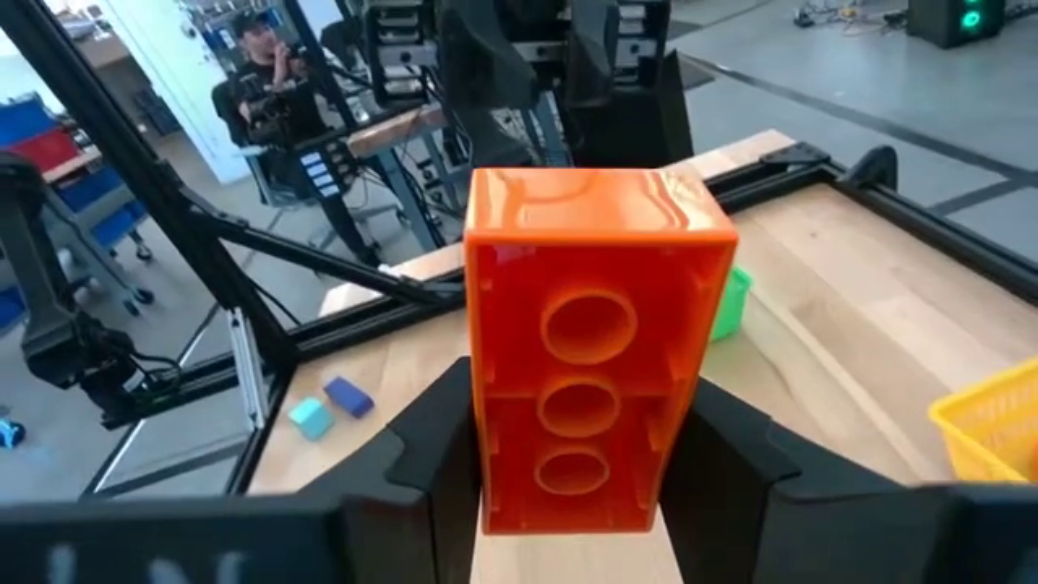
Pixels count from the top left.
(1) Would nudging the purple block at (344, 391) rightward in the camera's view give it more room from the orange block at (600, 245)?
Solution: no
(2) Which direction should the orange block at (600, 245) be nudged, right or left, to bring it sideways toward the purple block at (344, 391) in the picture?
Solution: left
